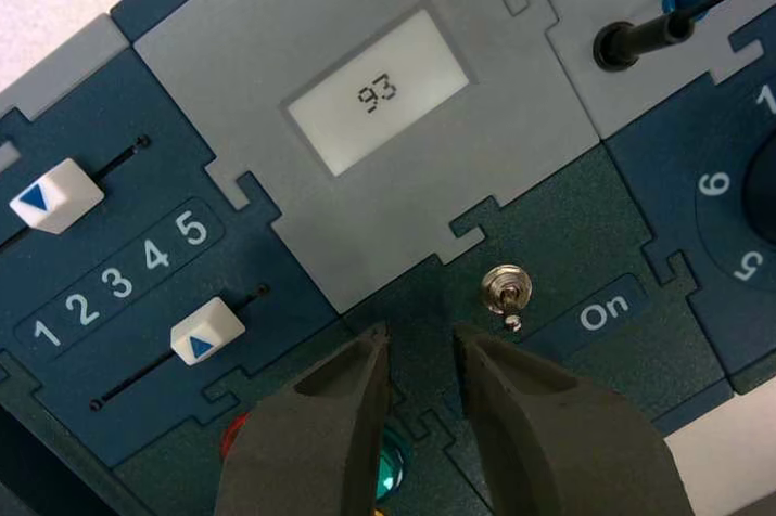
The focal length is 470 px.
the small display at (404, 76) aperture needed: 2.4 centimeters
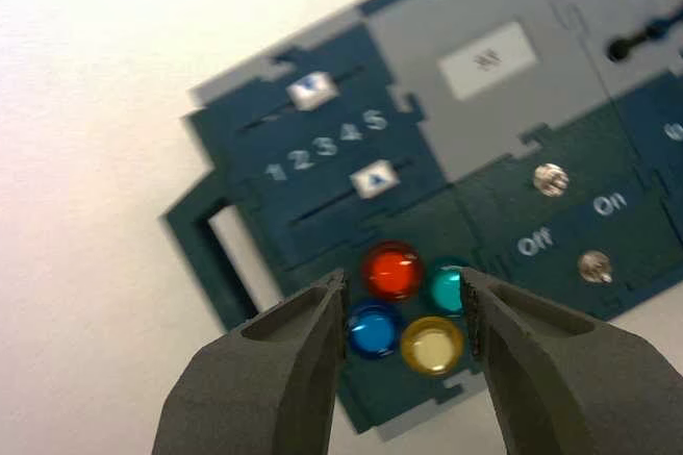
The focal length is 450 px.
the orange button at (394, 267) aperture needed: 2.9 centimeters
